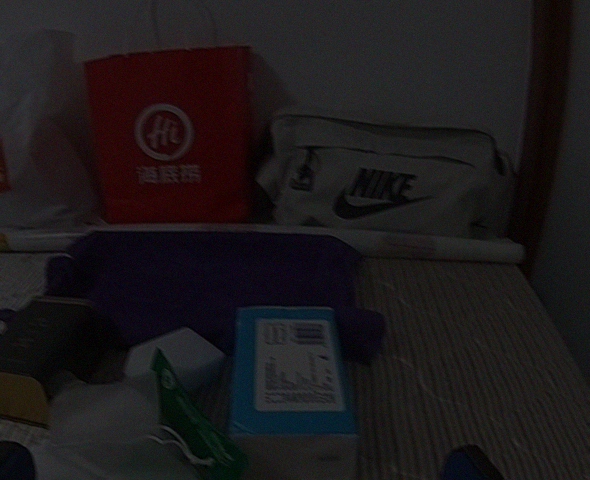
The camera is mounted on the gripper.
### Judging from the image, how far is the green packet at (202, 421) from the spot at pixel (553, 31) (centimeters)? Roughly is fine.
78cm

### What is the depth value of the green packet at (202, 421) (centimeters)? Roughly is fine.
32cm

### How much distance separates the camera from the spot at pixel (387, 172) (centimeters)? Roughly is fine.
66cm

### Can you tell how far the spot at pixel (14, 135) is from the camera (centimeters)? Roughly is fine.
60cm

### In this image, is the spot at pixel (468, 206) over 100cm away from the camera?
Nope

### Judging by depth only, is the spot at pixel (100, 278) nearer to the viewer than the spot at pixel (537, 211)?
Yep

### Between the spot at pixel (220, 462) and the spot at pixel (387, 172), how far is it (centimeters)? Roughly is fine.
47cm

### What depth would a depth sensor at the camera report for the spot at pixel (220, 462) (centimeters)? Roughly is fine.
30cm

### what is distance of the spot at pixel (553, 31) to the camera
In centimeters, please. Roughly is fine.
66cm

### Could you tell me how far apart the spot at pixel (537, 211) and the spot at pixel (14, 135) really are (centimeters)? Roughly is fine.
87cm

